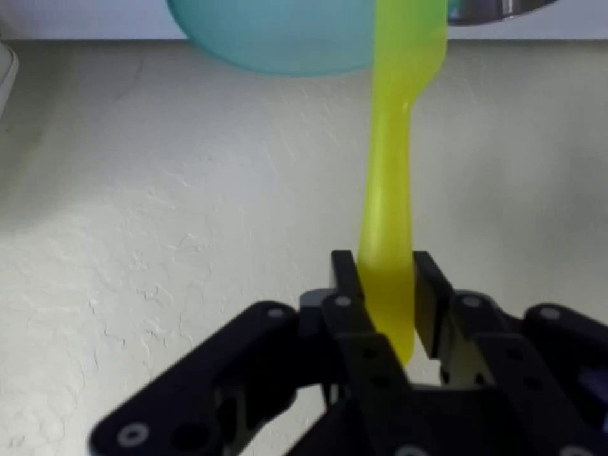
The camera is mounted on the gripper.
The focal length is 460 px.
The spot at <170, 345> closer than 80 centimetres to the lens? Yes
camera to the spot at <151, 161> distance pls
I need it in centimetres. Roughly 43.5 centimetres
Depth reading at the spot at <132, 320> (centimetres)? Roughly 41.7 centimetres
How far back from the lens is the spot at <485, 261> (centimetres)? Roughly 44.6 centimetres
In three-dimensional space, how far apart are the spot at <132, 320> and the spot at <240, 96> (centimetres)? Roughly 23.3 centimetres
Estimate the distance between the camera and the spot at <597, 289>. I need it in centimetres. Roughly 45.1 centimetres
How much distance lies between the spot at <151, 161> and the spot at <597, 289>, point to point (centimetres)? Roughly 44.1 centimetres
